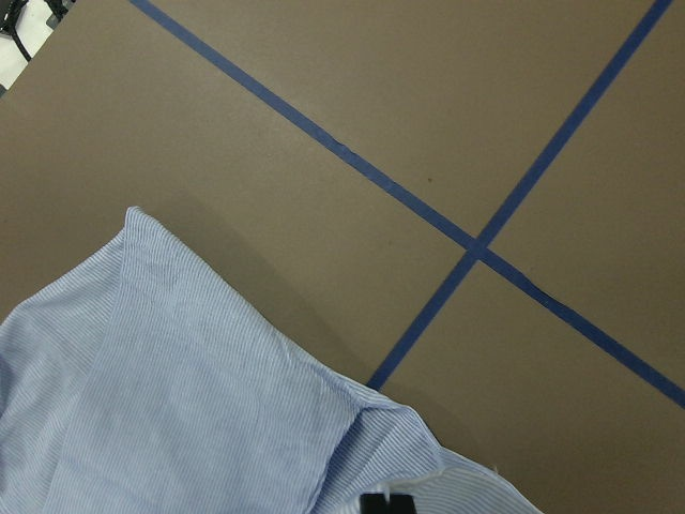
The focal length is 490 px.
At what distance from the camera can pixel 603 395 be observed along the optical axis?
1.075ft

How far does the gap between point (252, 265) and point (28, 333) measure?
0.19 meters

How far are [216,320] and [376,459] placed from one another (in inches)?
5.84

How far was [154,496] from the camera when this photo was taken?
35.8cm

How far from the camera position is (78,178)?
1.348 feet

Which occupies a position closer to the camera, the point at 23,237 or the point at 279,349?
the point at 279,349

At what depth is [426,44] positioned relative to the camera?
38.0 cm

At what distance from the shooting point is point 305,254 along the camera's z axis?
0.37m

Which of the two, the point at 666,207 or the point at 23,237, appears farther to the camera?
the point at 23,237

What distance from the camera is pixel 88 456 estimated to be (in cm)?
37.0

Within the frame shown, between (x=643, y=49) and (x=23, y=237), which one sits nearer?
(x=643, y=49)

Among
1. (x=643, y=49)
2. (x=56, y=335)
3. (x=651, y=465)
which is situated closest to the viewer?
(x=651, y=465)

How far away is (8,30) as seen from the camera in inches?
21.85

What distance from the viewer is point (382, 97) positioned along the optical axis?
1.245 ft

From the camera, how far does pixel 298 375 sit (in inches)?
13.41

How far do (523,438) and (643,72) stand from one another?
0.889 ft

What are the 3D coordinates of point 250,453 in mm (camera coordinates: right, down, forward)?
(-66, 141, 351)

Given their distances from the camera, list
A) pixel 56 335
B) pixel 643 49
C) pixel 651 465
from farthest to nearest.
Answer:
pixel 56 335
pixel 643 49
pixel 651 465

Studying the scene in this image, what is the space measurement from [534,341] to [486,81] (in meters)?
0.19

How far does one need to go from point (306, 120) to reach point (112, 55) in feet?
0.60

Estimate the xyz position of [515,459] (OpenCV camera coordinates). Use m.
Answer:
(0.115, 0.137, 0.330)

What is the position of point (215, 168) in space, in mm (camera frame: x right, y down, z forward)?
(-102, -69, 393)

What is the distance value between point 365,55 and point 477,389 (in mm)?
264
